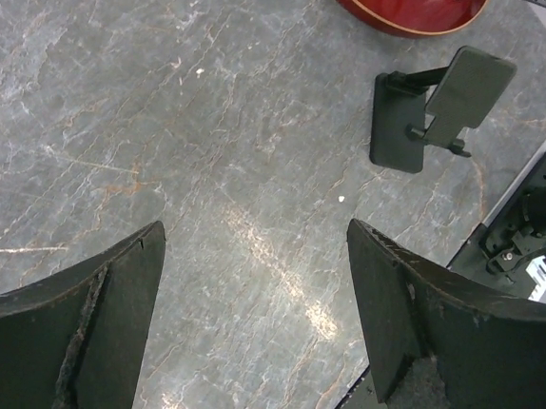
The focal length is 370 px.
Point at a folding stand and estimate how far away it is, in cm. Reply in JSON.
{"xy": [477, 76], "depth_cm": 34.1}
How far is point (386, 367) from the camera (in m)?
0.10
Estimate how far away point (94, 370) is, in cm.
8.5
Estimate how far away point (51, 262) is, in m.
0.32
